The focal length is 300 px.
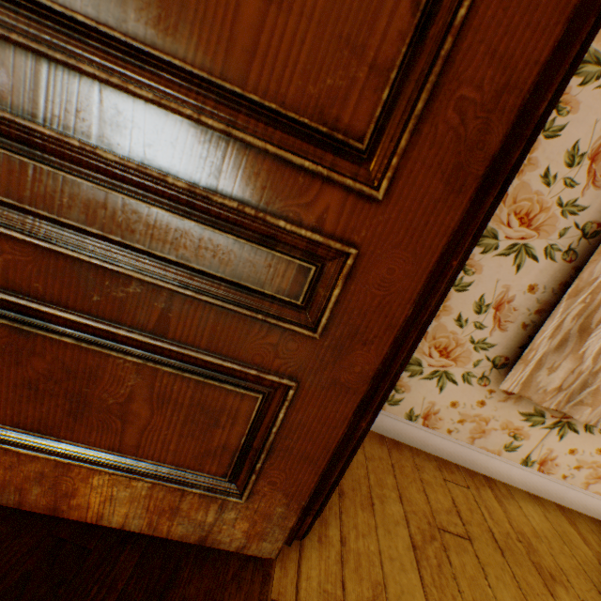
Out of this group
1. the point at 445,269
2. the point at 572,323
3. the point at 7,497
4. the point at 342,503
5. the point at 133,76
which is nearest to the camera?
the point at 133,76

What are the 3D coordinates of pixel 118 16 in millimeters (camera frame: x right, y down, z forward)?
(-324, -506, 535)

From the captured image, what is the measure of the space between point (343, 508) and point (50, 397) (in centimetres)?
123

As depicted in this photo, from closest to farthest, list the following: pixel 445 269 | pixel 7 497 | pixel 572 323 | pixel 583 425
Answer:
pixel 445 269, pixel 7 497, pixel 572 323, pixel 583 425

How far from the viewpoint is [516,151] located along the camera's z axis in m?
0.72

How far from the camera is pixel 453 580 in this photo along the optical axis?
48.8 inches

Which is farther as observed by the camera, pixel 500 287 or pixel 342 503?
pixel 500 287

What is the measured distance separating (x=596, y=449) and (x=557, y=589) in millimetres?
902

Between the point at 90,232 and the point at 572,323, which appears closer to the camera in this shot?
the point at 90,232

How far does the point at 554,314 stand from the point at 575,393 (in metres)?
0.54

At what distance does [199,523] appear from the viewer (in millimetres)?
990

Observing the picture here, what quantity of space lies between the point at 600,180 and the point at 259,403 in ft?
6.16

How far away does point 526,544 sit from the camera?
1.57m

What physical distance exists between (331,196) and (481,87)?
36 cm

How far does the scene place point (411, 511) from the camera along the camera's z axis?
1481 millimetres

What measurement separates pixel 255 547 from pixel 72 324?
0.94 meters

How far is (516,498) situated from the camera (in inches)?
73.8

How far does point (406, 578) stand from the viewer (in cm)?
117

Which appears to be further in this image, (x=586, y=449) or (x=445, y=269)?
(x=586, y=449)

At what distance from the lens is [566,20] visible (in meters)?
0.57

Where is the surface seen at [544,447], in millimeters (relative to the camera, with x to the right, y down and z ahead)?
(1532, 924, 1890)

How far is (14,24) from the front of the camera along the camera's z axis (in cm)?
54

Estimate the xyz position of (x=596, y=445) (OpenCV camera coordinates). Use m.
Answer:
(1.83, 0.89, 1.85)
